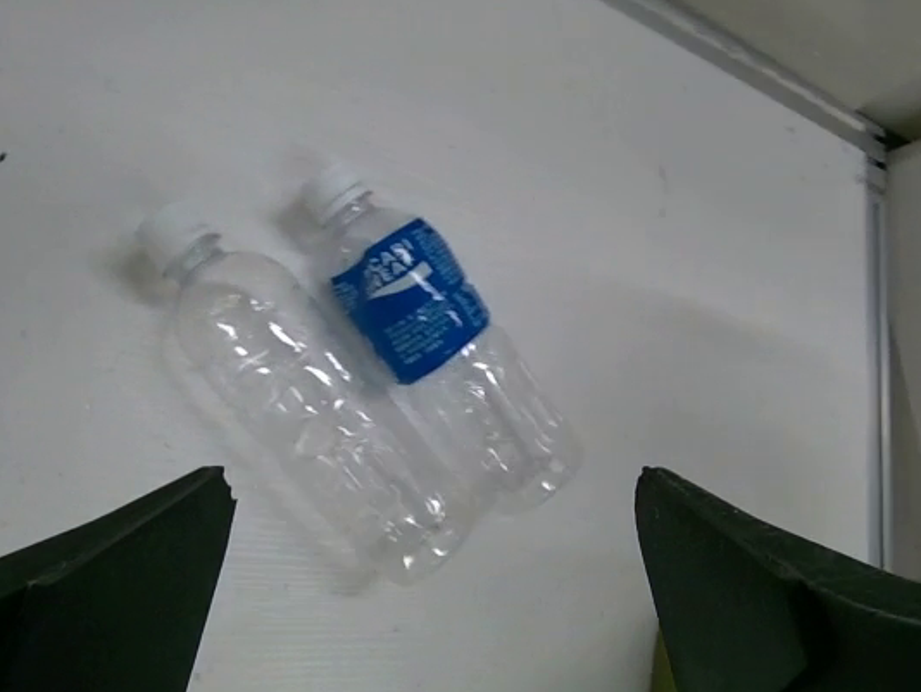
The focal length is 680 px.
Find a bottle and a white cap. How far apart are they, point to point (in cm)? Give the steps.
Bottle: at (254, 335), depth ≈ 35.1 cm
White cap: at (335, 188), depth ≈ 33.7 cm
Gap across the image ≈ 8.5 cm
Depth gap = 35.1 - 33.7 = 1.4 cm
Straight-line distance = √(gap across the image² + depth gap²) = √(8.5² + 1.4²) = 8.6 cm
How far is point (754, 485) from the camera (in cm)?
52.3
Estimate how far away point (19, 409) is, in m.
0.299
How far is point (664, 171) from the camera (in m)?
0.514
